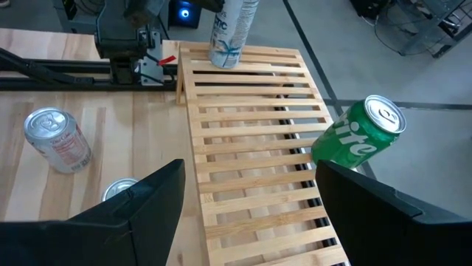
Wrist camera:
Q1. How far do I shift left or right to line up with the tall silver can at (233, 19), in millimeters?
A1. left: 13 millimeters

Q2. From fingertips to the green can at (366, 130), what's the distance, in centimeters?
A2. approximately 21.8 centimeters

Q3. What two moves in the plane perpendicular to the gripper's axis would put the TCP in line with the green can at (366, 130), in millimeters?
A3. right: 140 millimeters, then down: 40 millimeters

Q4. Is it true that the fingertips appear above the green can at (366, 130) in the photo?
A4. no

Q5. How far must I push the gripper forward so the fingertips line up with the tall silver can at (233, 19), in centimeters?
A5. approximately 28.3 centimeters

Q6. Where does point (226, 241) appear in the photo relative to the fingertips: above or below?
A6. below

